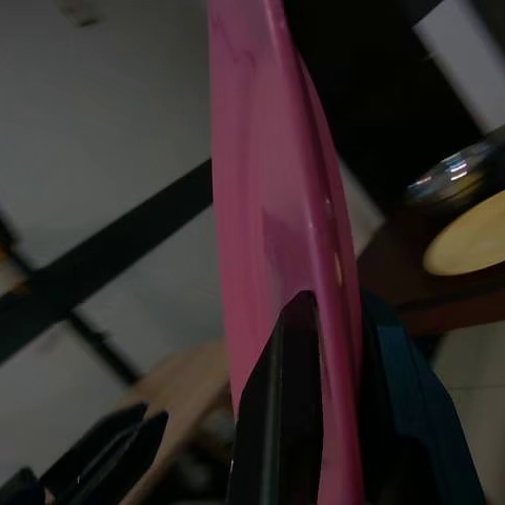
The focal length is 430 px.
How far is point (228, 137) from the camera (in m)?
0.183
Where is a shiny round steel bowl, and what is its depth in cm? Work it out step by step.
Pixel: (450, 184)
Edge pixels: (422, 206), (488, 157)
Apparent size = sqrt((488 - 422)^2 + (206 - 157)^2) = 82 px
True size: about 13.2 cm
Depth = focal length * true size / apparent size = 430 * 13.2 / 82 = 69.2 cm
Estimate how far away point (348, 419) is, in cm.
6.9
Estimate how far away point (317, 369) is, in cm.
7.0
